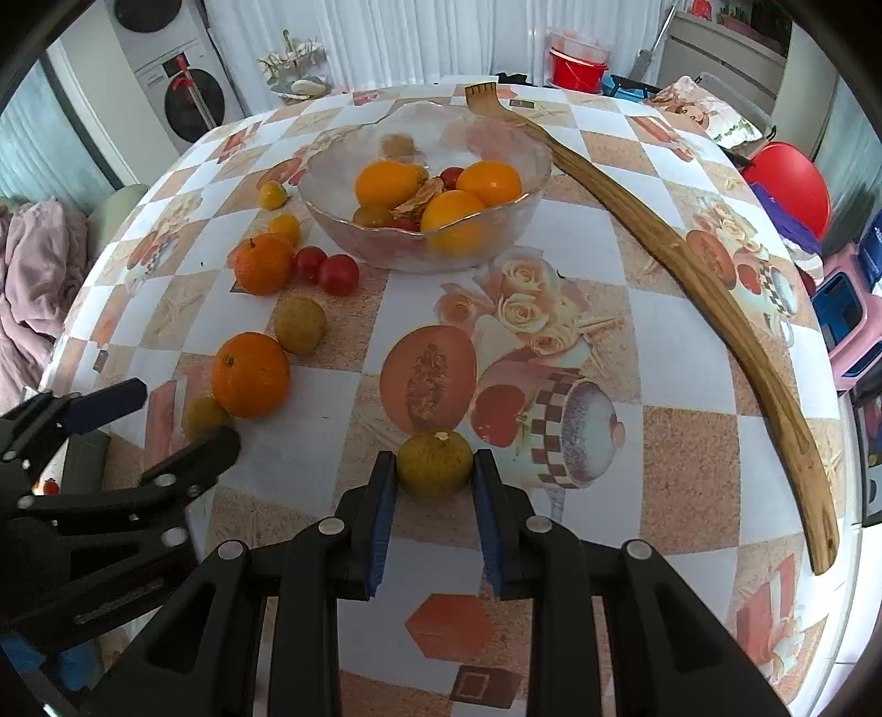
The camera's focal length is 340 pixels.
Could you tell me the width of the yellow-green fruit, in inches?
1.0 in
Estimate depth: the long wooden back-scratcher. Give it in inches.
5.7 in
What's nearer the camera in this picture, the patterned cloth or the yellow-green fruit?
the yellow-green fruit
